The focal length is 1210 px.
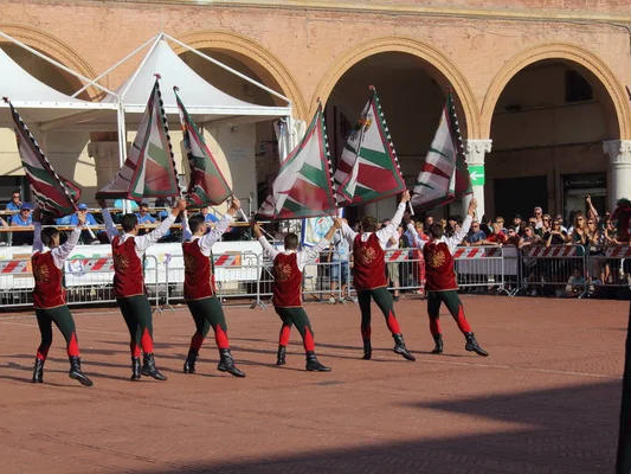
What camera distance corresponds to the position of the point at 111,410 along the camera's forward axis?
1086 cm

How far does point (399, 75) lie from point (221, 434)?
2749 cm

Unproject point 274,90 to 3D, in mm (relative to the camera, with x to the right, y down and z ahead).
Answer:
(-927, -3269, 27054)

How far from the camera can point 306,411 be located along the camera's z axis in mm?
10468

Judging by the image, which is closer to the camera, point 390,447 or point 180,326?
point 390,447

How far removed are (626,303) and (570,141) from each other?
44.4 ft

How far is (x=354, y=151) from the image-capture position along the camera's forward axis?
15468 mm

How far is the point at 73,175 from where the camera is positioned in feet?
93.2

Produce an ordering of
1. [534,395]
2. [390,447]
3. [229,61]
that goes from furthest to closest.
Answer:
[229,61] > [534,395] > [390,447]

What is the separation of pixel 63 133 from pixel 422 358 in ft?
52.6

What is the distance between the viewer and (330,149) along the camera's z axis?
42.4 m

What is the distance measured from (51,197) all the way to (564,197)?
76.7 ft

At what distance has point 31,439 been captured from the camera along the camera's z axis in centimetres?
948

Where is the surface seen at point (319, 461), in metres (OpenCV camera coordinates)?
(0.02, 1.54, 8.29)

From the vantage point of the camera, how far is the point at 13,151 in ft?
92.1

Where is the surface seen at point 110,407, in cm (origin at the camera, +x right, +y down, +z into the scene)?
(-188, 156, 1107)

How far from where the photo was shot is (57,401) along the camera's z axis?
11504 mm

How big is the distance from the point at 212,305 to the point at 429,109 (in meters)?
24.8

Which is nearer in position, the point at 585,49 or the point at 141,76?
the point at 141,76

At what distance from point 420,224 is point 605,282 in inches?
158

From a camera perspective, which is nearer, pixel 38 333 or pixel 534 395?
pixel 534 395

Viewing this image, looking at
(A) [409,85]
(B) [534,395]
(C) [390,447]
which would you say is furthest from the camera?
(A) [409,85]

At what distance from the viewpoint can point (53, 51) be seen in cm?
2493
